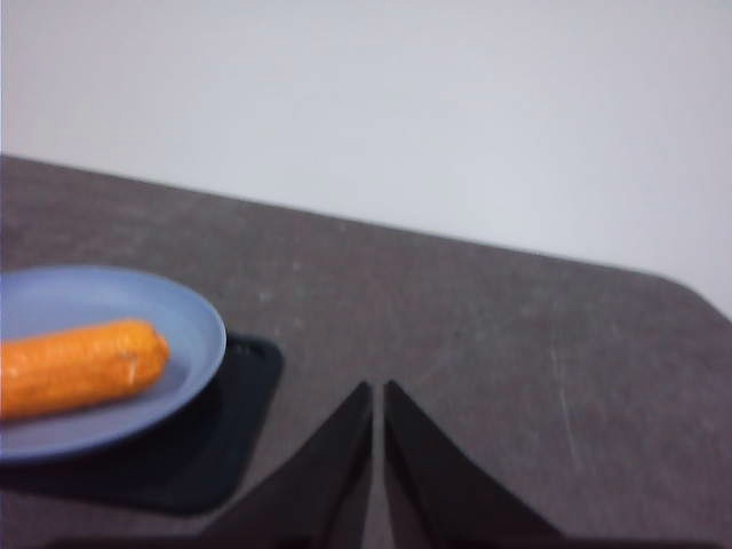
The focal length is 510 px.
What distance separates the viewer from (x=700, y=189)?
0.693 meters

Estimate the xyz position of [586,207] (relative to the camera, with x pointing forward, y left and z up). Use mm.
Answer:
(710, -290, 90)

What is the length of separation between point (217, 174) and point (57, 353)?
457 mm

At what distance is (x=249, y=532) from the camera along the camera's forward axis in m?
0.065

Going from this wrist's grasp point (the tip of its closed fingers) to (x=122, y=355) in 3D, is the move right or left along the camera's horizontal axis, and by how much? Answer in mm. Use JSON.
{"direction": "left", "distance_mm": 147}

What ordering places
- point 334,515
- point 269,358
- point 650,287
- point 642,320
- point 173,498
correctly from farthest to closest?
1. point 650,287
2. point 642,320
3. point 269,358
4. point 173,498
5. point 334,515

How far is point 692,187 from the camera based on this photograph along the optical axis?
0.692 meters

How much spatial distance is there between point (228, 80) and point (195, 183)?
0.485ft

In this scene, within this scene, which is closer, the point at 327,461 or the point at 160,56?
the point at 327,461

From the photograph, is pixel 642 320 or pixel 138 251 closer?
pixel 138 251

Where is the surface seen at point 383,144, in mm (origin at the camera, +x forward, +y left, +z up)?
(683, -11, 170)

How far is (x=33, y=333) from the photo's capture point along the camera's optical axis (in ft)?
1.193

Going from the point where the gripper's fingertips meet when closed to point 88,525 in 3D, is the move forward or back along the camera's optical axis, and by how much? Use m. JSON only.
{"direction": "forward", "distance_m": 0.128}

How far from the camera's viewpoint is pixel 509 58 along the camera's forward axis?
24.95 inches

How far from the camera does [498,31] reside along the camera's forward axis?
0.621m

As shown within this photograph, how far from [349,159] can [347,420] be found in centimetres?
62.1

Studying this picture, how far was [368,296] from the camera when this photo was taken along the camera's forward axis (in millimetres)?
530

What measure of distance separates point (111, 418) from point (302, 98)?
0.474 metres

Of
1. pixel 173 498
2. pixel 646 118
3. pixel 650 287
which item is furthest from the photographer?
pixel 650 287

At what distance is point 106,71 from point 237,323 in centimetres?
42.9

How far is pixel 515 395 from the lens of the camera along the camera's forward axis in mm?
421

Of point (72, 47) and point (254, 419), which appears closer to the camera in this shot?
point (254, 419)

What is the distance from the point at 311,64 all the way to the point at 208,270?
30.1 centimetres

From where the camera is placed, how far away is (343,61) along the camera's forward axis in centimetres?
64.1

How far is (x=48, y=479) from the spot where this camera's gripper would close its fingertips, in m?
0.233

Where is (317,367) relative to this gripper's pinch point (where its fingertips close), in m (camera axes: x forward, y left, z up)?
(0.280, 0.046, -0.045)

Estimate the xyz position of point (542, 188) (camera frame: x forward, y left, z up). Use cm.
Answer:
(70.0, -22.7, 11.5)
